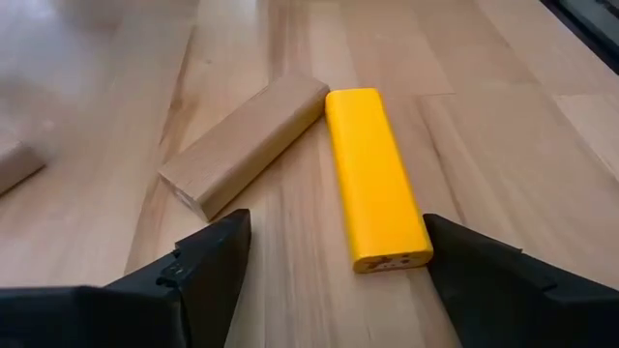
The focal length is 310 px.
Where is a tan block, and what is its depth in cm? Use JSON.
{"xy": [244, 145], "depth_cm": 11.5}
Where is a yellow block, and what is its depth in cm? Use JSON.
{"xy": [374, 176], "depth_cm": 10.4}
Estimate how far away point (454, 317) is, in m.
0.089
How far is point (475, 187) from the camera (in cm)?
12.1
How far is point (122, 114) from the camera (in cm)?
14.6
